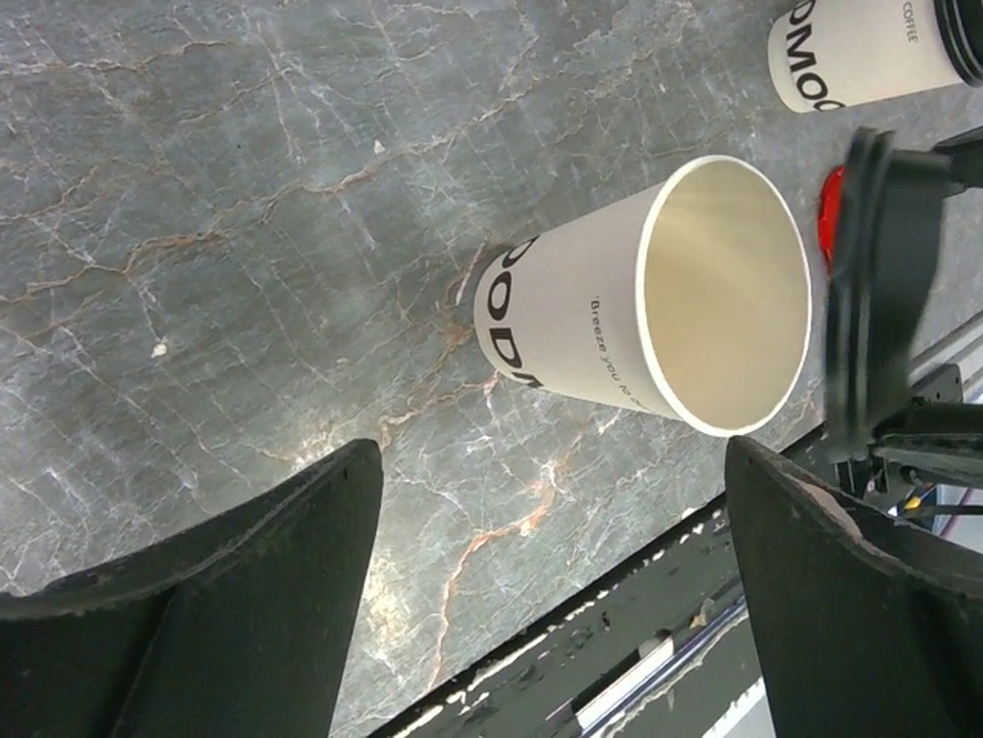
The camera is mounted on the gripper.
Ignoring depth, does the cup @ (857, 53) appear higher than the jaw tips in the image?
Yes.
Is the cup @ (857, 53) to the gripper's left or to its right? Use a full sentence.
From the hand's current position, the cup @ (857, 53) is to the right.
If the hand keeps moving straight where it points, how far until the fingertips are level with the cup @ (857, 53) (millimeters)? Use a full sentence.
In the pointing direction, the distance still to close between the jaws and the cup @ (857, 53) is 285mm.
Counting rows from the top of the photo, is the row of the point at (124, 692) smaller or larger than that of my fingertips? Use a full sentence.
The row number is larger for the point at (124, 692).
